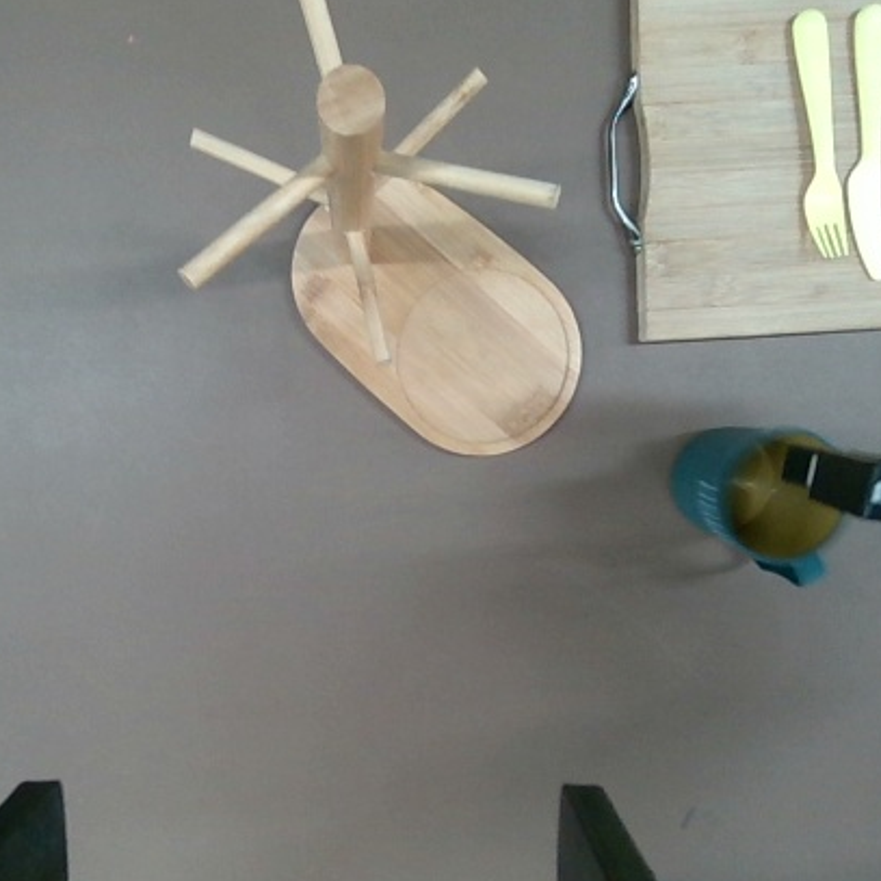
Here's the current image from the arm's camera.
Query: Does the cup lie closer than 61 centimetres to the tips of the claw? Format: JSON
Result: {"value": true}
